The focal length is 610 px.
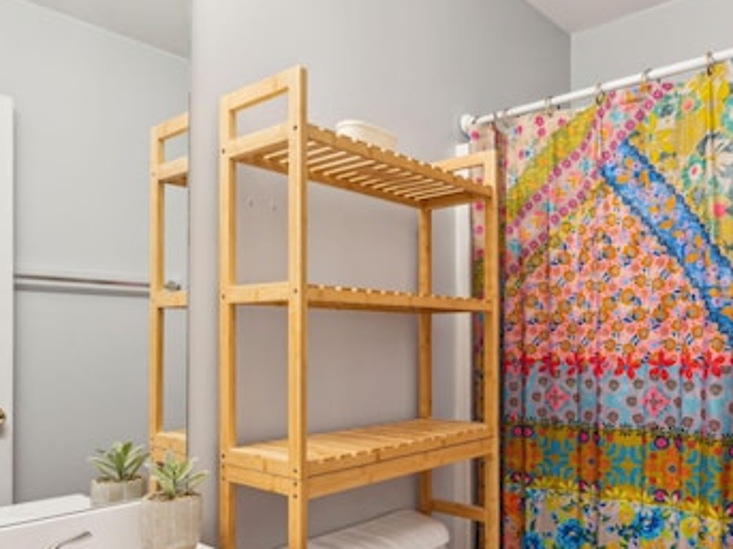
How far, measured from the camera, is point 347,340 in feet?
5.28

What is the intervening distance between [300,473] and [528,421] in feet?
2.91

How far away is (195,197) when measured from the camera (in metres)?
1.36

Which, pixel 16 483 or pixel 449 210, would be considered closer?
pixel 16 483

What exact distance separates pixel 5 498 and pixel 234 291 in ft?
1.72

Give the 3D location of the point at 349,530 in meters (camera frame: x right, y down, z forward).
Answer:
(-0.04, 0.64, 1.48)

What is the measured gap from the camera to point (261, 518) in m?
1.37

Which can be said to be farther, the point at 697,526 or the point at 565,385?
the point at 565,385

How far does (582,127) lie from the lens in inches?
67.5

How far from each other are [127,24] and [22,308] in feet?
1.90

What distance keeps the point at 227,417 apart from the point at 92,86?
67cm

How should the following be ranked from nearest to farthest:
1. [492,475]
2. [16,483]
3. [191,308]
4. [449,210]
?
1. [16,483]
2. [191,308]
3. [492,475]
4. [449,210]

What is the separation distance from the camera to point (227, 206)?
135cm

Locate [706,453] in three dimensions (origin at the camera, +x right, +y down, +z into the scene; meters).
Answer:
(0.86, 0.45, 1.39)

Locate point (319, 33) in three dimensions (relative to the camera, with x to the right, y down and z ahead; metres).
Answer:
(-0.10, -0.58, 1.61)

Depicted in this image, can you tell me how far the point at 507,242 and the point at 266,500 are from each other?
1.02 m

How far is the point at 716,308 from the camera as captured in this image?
55.5 inches

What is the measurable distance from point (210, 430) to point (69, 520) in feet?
0.95

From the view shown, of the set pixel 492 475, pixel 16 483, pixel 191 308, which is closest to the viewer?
pixel 16 483

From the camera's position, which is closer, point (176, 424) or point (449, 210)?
point (176, 424)

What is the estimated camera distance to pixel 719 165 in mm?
1446

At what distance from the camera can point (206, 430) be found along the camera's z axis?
4.32 ft

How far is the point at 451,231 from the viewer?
1.91m
